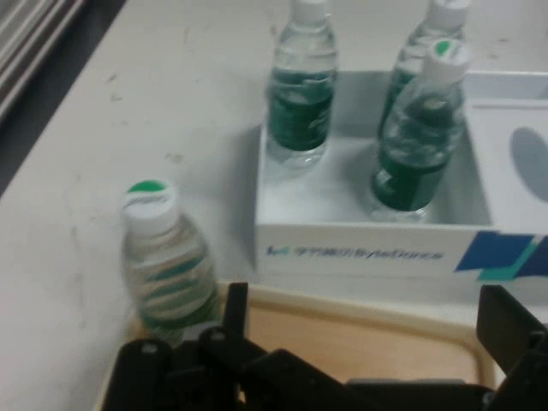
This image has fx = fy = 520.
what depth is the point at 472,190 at 46.6 cm
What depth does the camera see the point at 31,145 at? 63.0 cm
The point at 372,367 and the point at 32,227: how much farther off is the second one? 8.4 cm
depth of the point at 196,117 60.1 cm
